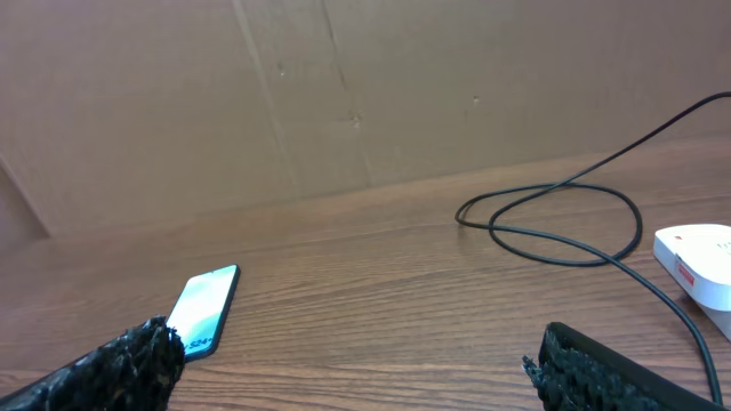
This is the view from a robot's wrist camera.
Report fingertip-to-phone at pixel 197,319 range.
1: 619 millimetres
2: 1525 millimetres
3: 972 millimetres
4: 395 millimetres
4
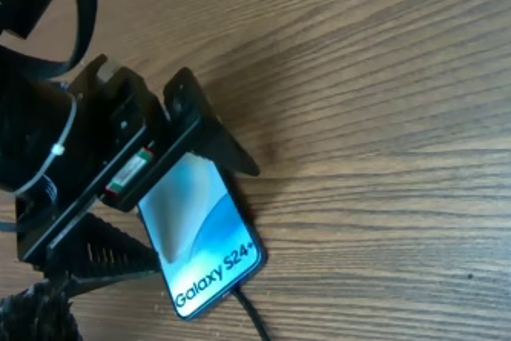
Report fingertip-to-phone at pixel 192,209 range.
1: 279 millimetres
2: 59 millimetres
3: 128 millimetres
1
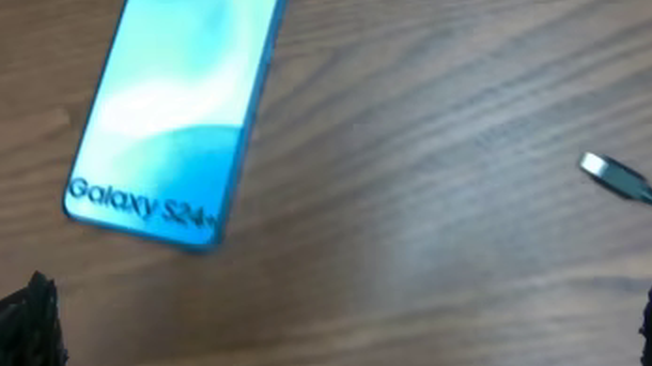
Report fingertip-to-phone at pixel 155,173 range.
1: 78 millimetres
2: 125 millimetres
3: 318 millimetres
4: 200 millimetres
4
